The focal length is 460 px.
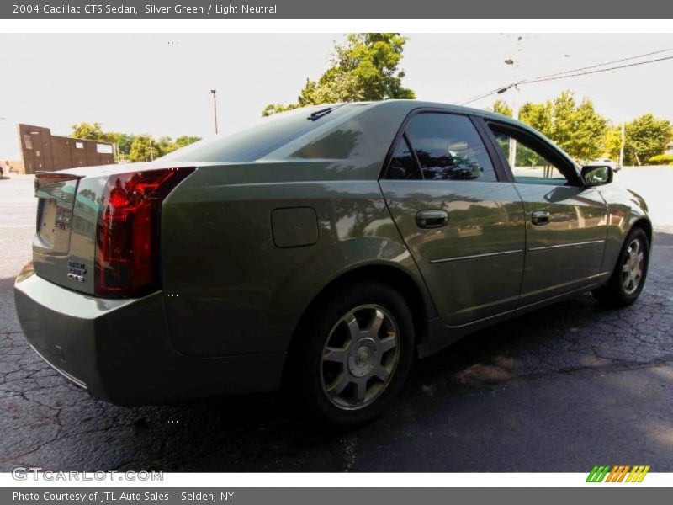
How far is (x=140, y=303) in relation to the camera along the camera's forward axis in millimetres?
1729

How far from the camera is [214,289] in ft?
6.00

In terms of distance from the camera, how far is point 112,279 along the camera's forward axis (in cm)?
176

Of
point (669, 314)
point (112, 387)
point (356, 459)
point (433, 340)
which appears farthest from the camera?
point (669, 314)

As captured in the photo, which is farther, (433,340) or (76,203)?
(433,340)

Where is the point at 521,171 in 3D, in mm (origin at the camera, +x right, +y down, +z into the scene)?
(1454, -637, 3645)

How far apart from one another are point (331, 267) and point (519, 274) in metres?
1.56

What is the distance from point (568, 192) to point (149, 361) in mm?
3053

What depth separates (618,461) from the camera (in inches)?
83.9

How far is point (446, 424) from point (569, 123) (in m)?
43.8

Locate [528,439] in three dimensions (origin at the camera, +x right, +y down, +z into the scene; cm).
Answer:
(95, 92, 229)

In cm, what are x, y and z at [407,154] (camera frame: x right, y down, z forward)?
(39, -54, 254)

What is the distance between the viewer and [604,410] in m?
2.56

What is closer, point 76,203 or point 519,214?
point 76,203

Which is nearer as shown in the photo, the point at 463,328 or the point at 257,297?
the point at 257,297

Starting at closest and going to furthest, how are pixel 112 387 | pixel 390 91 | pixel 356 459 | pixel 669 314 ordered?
1. pixel 112 387
2. pixel 356 459
3. pixel 669 314
4. pixel 390 91

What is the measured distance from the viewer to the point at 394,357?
2432 millimetres

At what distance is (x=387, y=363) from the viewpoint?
2.43m

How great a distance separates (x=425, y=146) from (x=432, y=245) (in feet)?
1.98

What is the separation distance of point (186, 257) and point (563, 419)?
82.7 inches

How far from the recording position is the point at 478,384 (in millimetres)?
2891

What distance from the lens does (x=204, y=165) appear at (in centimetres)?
189

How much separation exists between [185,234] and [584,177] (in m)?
3.19
